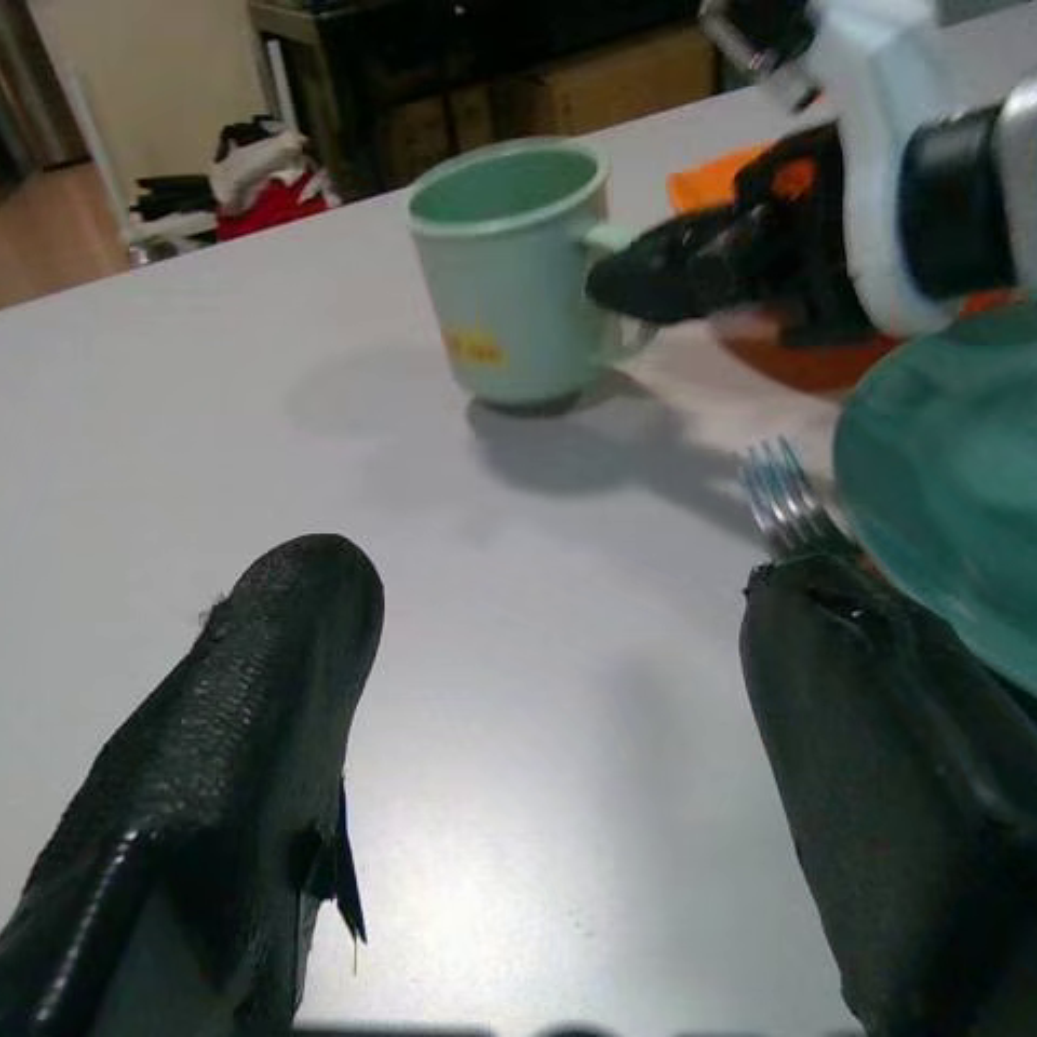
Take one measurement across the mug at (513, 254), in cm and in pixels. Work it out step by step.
True size: about 11.9 cm
Edge pixels: (504, 144), (526, 408)
Apparent size = sqrt((526 - 504)^2 + (408 - 144)^2) = 265 px
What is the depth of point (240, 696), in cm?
6.6
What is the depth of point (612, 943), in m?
0.200
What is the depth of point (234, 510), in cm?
36.4
